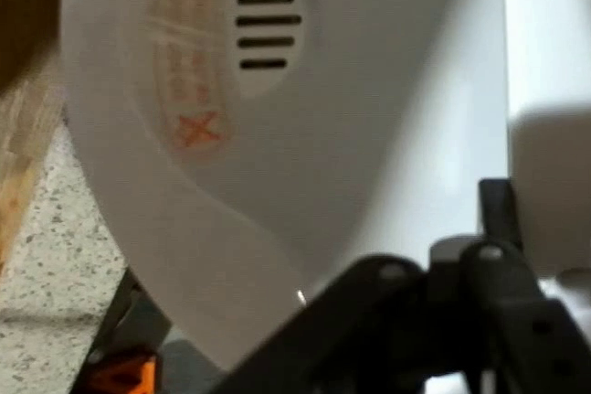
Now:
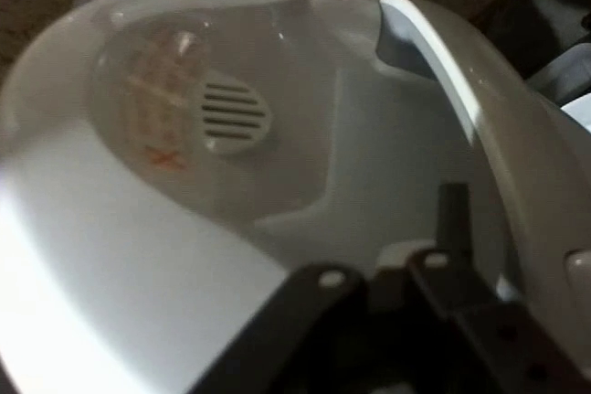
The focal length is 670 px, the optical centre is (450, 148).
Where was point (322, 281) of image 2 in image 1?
on the gripper
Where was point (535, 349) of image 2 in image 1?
on the gripper
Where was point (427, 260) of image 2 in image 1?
on the gripper
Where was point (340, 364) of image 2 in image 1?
on the gripper
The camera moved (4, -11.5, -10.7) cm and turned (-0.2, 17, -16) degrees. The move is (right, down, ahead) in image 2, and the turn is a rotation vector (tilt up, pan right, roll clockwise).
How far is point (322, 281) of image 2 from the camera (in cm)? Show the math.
Match in image 1: it moves with the camera, so can't triangulate
Estimated depth: about 11.4 cm
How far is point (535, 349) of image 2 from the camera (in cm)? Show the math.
Match in image 1: it moves with the camera, so can't triangulate
Estimated depth: about 9.3 cm
